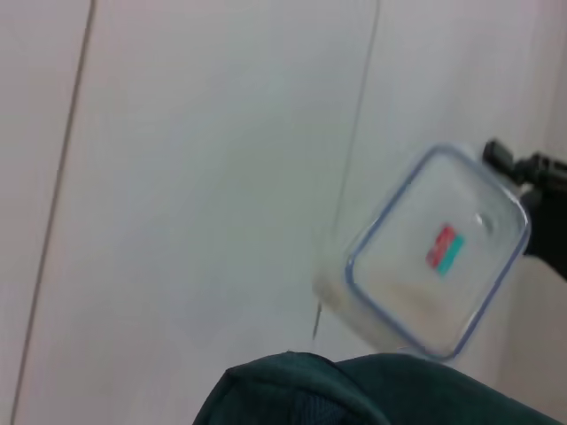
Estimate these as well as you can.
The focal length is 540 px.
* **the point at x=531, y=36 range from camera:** 1.267 m
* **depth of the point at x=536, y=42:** 1.315 m
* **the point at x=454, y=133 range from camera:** 0.956 m
